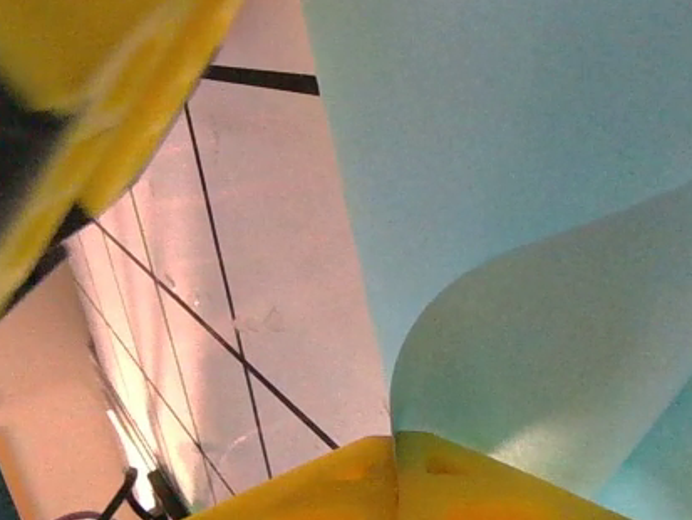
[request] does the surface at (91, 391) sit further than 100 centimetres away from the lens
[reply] No
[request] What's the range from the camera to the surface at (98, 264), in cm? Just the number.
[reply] 45.5
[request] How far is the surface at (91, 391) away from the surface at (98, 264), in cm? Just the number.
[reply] 29.1
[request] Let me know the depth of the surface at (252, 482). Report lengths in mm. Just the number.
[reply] 283
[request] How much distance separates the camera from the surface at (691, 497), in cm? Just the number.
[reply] 8.3
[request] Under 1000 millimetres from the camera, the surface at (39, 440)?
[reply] Yes
